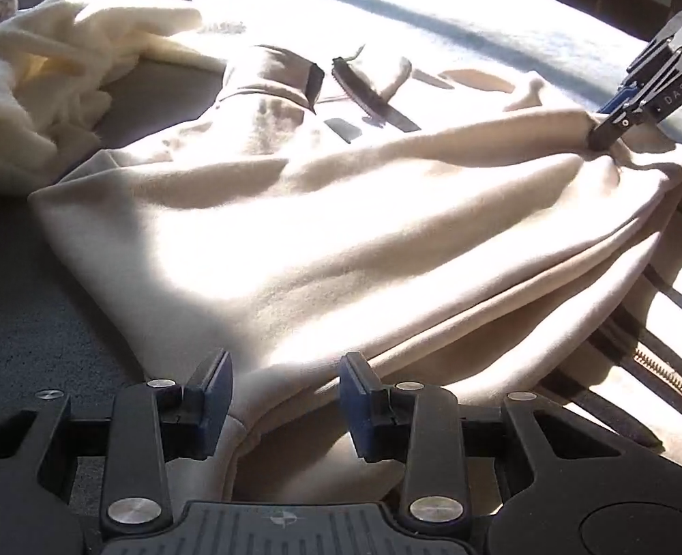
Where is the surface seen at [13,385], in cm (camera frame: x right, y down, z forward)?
(-15.7, 5.6, 20.9)

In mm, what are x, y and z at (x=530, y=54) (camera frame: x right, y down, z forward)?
(266, -297, 621)

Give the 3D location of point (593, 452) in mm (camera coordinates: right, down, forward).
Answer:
(47, 32, 82)

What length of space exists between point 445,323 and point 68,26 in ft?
1.32

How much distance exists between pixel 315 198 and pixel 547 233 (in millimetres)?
143

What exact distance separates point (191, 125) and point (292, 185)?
0.348ft

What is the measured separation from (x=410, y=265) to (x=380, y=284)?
0.02 metres

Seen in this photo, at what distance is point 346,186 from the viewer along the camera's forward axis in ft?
1.04

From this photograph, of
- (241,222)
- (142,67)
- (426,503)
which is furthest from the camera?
(142,67)

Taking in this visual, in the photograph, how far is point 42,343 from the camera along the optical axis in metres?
0.23

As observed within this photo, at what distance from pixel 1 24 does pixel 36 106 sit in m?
0.10

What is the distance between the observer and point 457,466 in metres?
0.08

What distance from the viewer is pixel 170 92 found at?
0.45 metres

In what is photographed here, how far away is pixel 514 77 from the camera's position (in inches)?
18.93

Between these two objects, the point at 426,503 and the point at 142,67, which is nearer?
the point at 426,503

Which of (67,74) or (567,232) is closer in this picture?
(567,232)

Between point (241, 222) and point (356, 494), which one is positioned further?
point (241, 222)

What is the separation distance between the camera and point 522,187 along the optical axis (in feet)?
1.05

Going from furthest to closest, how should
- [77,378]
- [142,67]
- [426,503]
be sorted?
[142,67], [77,378], [426,503]

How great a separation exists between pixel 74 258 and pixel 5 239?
0.269ft

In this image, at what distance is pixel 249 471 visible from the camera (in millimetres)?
182

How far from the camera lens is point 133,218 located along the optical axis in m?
0.27

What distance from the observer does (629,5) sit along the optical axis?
125.9 centimetres
